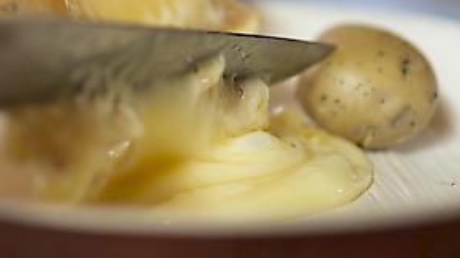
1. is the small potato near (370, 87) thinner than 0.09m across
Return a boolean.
true
